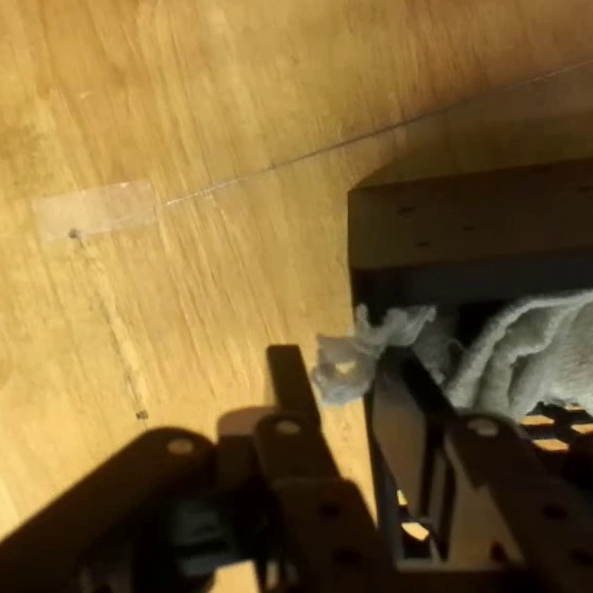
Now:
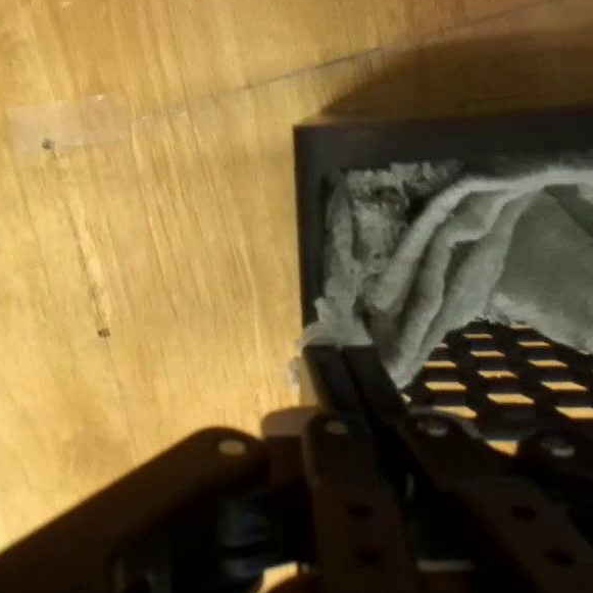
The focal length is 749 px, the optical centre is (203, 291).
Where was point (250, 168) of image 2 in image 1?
[279, 247]
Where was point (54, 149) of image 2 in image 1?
[81, 238]
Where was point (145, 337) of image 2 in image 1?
[183, 415]
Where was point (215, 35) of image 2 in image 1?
[236, 117]
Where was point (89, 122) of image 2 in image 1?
[114, 209]
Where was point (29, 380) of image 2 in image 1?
[69, 463]
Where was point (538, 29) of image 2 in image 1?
[563, 95]
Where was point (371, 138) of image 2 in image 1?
[427, 277]
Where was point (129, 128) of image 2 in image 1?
[154, 212]
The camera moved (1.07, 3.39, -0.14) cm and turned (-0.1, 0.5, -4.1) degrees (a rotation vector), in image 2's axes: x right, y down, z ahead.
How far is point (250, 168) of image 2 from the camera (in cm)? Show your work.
Same point in image 1: (279, 247)
Lens distortion: small
Without the rotation = (279, 247) rotated by (0.1, -0.5, 4.1) degrees = (275, 251)
Parallax in y = 251 − 168 = 83 px
Pixels from centre = 251 − 291 = -40 px
Depth = (focal length × move down − pixels from centre × move ahead) / parallax = (749 × 3.39 − (-40) × (-0.14)) / 83 = (2539.11 − 5.6) / 83 = 2533.51 / 83 = 30.5 cm
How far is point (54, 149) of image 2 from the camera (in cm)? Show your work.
Same point in image 1: (81, 238)
Lens distortion: small
Without the rotation = (81, 238) rotated by (0.1, -0.5, 4.1) degrees = (78, 228)
Parallax in y = 228 − 149 = 79 px
Pixels from centre = 228 − 291 = -63 px
Depth = (focal length × move down − pixels from centre × move ahead) / parallax = (749 × 3.39 − (-63) × (-0.14)) / 79 = (2539.11 − 8.82) / 79 = 2530.29 / 79 = 32.0 cm
